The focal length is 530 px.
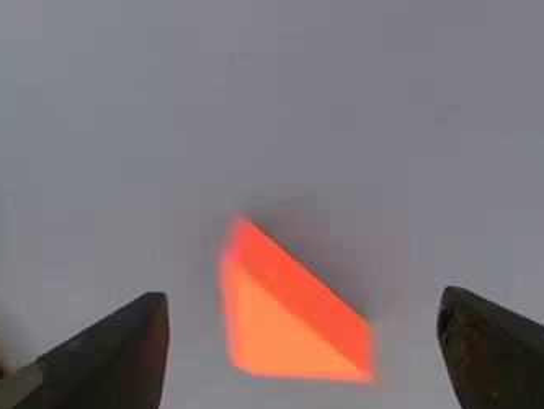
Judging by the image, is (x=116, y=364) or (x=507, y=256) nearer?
(x=116, y=364)

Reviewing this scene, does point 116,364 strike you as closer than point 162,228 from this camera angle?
Yes

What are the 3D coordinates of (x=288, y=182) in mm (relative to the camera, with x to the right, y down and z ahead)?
(5, -7, 176)

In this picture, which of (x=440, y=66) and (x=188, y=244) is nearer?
(x=440, y=66)

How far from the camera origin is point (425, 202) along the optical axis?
0.577 feet

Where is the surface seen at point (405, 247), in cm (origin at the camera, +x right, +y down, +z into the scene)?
(4.6, 1.5, 18.3)

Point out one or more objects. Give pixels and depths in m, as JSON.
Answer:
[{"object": "red-orange wedge block", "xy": [291, 323], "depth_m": 0.156}]

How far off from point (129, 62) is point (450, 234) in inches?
4.66

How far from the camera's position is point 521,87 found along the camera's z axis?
0.159m

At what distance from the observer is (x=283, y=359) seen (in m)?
0.158

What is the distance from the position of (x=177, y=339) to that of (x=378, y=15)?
13.7 centimetres

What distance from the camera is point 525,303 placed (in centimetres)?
18.9

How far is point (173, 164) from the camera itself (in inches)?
6.94

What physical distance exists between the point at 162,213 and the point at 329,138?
0.063 m

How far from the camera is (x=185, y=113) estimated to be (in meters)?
0.169

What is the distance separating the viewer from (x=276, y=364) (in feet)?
0.523

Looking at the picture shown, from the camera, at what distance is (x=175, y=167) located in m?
0.177

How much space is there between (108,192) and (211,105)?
4.8cm
